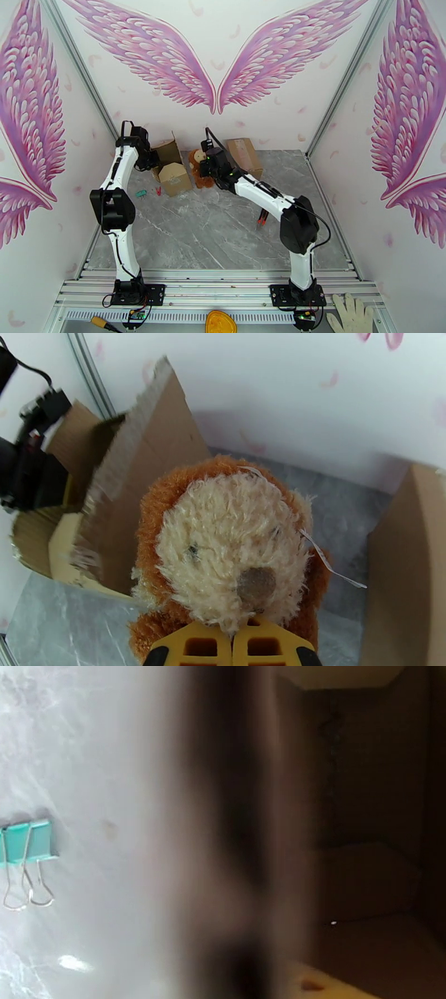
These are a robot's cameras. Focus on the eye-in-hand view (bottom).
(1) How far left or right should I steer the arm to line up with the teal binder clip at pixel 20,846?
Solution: 0.164 m left
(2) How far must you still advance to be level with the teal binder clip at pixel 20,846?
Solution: about 0.110 m
